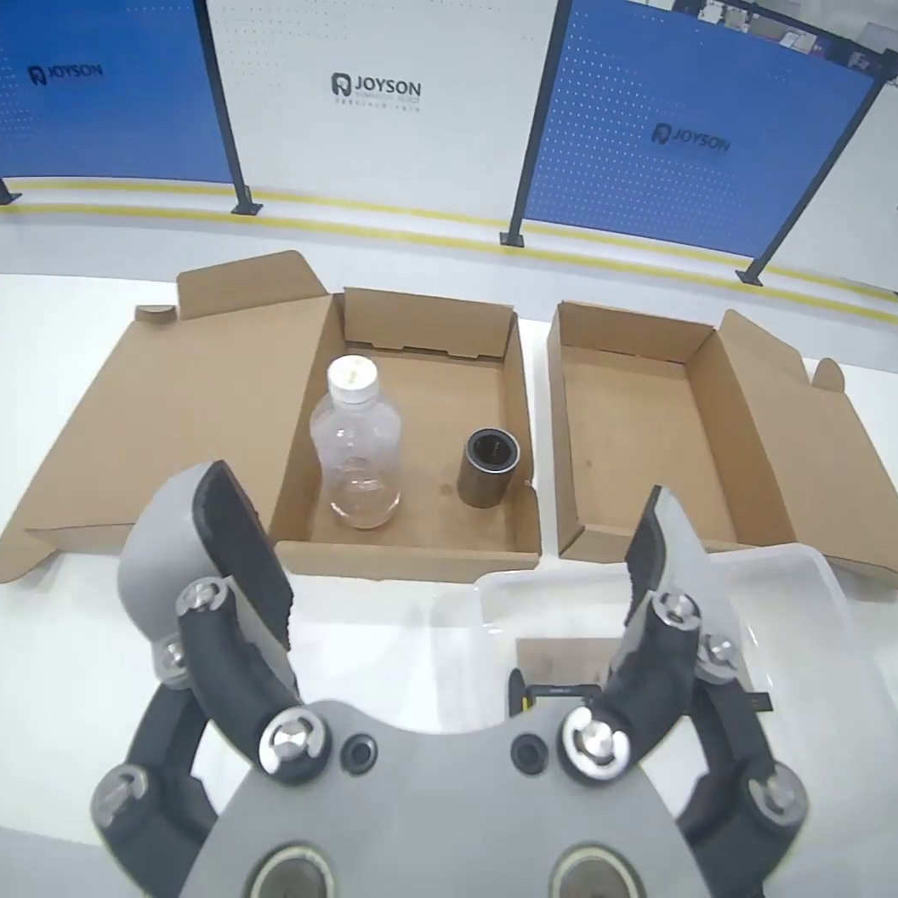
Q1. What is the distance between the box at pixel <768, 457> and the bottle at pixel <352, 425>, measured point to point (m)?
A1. 0.415 metres

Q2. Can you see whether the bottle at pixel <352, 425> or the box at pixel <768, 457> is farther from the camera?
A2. the box

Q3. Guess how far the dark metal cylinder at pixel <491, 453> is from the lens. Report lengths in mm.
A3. 384 millimetres

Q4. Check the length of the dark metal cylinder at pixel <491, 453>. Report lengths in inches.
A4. 3.1 inches

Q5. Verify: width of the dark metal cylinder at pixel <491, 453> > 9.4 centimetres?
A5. nope

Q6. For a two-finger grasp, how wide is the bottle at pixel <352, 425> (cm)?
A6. 6.0 centimetres

